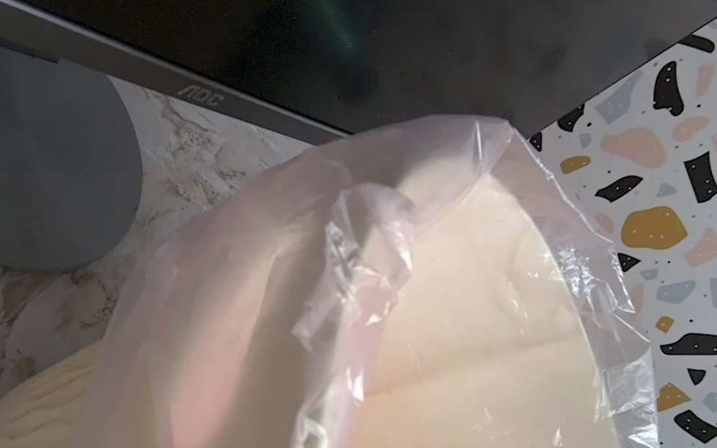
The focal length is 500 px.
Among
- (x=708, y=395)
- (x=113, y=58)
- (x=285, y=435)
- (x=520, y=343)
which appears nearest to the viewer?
(x=285, y=435)

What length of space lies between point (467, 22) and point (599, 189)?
0.56m

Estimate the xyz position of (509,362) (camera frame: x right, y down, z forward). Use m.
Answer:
(0.072, 0.065, 0.258)

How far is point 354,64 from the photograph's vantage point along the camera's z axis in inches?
10.29

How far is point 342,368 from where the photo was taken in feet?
0.27

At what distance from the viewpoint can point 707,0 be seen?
0.38 m

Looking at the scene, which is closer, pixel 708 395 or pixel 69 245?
pixel 69 245

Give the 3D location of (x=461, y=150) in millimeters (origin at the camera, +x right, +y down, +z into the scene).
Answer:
(24, -16, 139)

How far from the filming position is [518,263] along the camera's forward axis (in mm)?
222

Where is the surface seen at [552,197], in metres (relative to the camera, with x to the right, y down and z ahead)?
(0.066, -0.006, 0.202)

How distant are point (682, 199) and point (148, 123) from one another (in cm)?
63.8

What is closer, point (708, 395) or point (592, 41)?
point (592, 41)

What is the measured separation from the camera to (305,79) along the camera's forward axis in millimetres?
252

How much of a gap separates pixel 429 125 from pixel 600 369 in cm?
17.6

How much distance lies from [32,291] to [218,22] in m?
0.23

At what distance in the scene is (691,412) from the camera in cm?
70.2

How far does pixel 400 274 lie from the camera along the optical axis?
0.10m

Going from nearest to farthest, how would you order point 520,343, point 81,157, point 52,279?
point 520,343, point 52,279, point 81,157

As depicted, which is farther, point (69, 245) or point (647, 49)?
point (647, 49)

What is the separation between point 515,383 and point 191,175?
0.34 m

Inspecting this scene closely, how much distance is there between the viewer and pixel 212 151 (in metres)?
0.51

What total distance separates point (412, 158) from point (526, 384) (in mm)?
178

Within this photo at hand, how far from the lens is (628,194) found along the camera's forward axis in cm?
75.0
